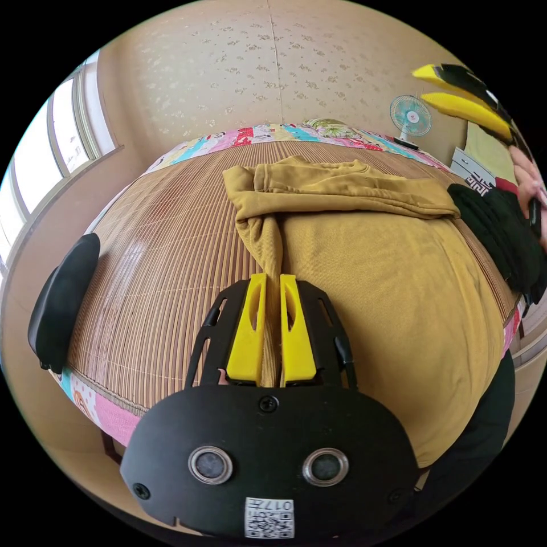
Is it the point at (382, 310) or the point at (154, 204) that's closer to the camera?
point at (382, 310)
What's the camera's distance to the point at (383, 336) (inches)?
5.7
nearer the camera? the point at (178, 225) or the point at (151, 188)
point at (178, 225)
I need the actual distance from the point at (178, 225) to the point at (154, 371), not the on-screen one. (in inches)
11.0
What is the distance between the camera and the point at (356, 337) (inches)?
5.8
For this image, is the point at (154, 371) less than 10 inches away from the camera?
yes
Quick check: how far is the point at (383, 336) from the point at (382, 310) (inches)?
1.2
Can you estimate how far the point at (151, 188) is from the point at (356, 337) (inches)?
32.2
